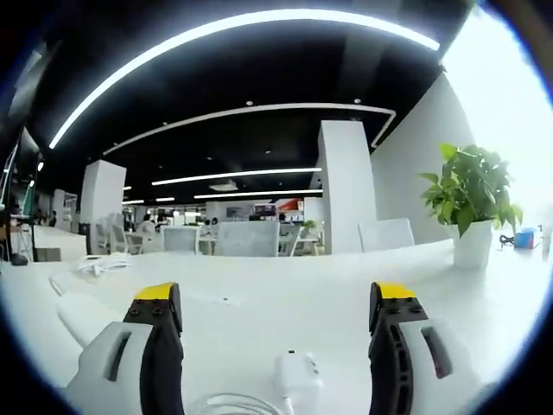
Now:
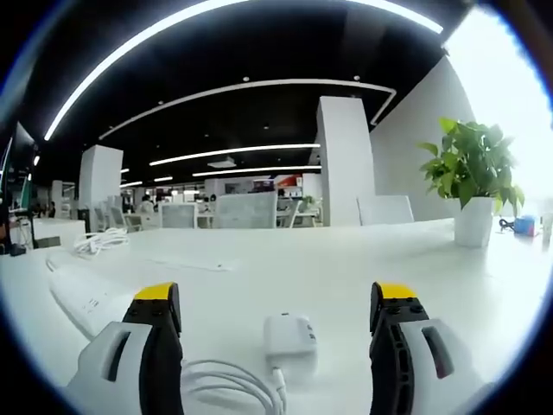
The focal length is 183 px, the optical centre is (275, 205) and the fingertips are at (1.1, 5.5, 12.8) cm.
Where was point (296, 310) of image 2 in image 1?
[302, 349]
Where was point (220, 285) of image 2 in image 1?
[226, 320]
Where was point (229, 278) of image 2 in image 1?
[235, 313]
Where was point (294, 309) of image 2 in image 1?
[299, 344]
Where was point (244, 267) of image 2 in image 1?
[249, 302]
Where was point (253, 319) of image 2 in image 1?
[261, 353]
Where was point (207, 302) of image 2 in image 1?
[215, 336]
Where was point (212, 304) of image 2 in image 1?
[219, 339]
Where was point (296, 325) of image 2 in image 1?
[302, 361]
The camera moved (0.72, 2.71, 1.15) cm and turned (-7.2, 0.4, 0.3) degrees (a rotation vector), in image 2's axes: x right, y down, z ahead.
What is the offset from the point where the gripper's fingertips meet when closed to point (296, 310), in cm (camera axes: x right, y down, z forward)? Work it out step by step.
Same point in image 1: (302, 349)
Lens distortion: too large to triangulate
Depth by eye ≈ 18.3 cm
Right of the camera ≈ 2.4 cm
Down from the camera ≈ 12.0 cm
From the fingertips = (right, down, depth) - fingertips = (2.4, 12.0, 18.3) - (1.1, 5.5, 12.8) = (1.3, 6.5, 5.5) cm
Between the fingers? no
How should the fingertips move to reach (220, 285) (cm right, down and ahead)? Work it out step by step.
Same point in image 1: (226, 320)
Lens distortion: too large to triangulate
Depth by eye ≈ 25.4 cm
Right of the camera ≈ -8.4 cm
Down from the camera ≈ 12.3 cm
From the fingertips = (right, down, depth) - fingertips = (-8.4, 12.3, 25.4) - (1.1, 5.5, 12.8) = (-9.5, 6.8, 12.6) cm
Between the fingers? no
